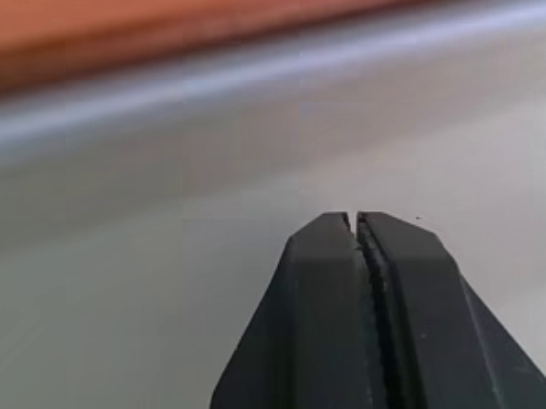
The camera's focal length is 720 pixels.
<question>Camera-to-point at (145, 214) range (m)?</question>
<answer>0.096 meters</answer>
<question>Find the distance between the point at (156, 30) and the camera. I need it in m.</question>
<answer>0.085 meters</answer>
<question>Of the two, the point at (473, 134) and the point at (210, 64), which one is farther back?</question>
<answer>The point at (473, 134)</answer>
<question>Estimate how far from the lens the point at (94, 137) is. I need it in m.</question>
<answer>0.095 meters</answer>
